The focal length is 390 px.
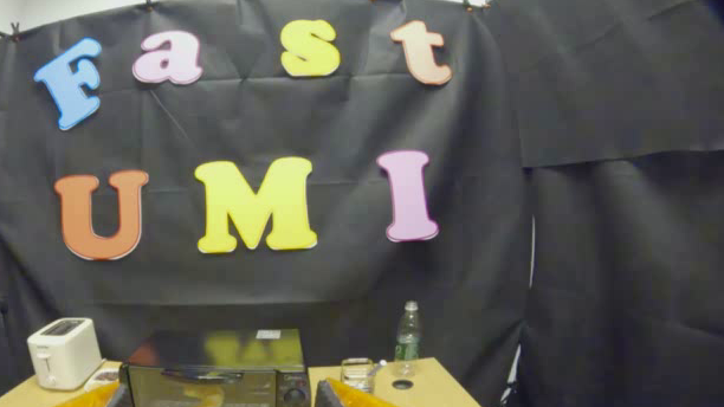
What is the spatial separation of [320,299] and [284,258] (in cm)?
17.6

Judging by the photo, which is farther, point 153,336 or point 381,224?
point 381,224

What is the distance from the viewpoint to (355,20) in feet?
4.11

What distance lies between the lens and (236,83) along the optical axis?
1103 millimetres

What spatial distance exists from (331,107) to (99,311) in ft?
3.41

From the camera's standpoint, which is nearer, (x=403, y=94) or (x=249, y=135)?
(x=249, y=135)

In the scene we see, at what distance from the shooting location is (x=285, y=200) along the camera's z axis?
3.661 ft

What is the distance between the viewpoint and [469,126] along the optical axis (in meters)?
1.28

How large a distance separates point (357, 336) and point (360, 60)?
3.311 ft

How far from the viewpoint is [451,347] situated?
3.919ft

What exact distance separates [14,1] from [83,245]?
3.982 ft

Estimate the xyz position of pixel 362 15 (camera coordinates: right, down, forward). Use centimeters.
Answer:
(7.0, -77.9, 126.4)

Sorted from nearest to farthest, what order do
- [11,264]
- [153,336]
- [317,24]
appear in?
[153,336] < [11,264] < [317,24]

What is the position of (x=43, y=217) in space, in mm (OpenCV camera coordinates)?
(-952, 24, 853)

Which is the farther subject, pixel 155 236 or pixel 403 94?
pixel 403 94

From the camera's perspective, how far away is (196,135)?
3.470 feet

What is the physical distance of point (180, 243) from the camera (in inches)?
39.56

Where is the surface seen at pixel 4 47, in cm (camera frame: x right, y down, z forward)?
(-114.2, -70.6, 77.7)

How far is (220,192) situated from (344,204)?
0.38 meters

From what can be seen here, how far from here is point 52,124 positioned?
0.89 m

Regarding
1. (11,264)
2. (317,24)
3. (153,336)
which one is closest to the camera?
(153,336)

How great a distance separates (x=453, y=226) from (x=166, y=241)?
90.5cm

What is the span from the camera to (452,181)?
1.25 m
